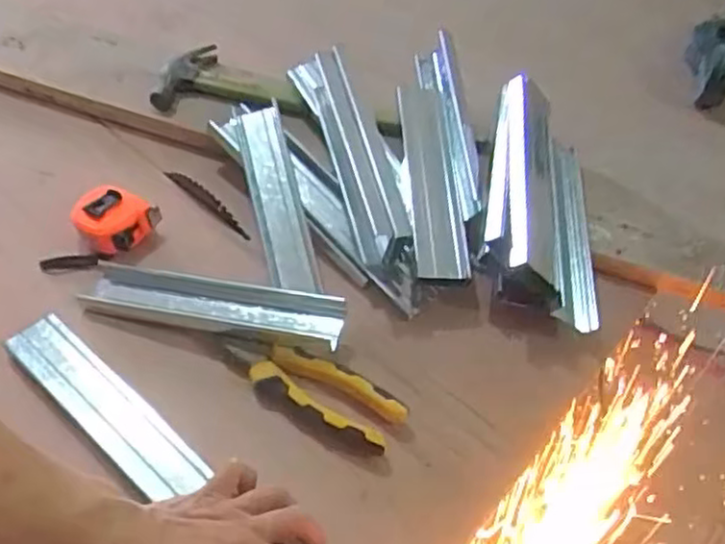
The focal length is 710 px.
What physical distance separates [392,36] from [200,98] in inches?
18.23

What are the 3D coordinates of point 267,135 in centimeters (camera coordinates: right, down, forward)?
(-9.8, -14.1, 72.8)

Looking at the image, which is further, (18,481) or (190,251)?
(190,251)

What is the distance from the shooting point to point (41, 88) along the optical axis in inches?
31.53

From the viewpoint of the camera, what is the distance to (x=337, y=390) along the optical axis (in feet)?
1.992

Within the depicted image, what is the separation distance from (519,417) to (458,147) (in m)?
0.305

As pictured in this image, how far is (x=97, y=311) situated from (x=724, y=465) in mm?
1248

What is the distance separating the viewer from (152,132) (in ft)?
2.611

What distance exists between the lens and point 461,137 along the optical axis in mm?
781

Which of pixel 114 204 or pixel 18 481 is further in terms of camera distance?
pixel 114 204

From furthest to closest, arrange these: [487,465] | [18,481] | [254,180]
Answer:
[254,180], [487,465], [18,481]

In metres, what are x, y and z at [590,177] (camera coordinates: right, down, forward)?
(0.260, -0.108, 0.806)

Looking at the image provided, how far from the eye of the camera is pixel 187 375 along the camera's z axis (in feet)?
2.071

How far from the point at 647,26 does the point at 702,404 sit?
2.522 feet

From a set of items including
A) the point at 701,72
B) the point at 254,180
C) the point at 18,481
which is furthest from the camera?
the point at 701,72

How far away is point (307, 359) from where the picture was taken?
0.613 m

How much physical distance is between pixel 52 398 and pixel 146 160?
1.008 feet

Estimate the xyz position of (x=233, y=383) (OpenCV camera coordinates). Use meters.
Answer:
(-0.114, 0.098, 0.623)

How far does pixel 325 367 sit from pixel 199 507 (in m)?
0.162

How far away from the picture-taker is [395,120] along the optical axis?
2.619 feet

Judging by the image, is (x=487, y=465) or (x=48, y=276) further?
(x=48, y=276)

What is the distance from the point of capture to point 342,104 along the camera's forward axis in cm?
75.3

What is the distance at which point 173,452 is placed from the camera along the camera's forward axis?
0.556 m
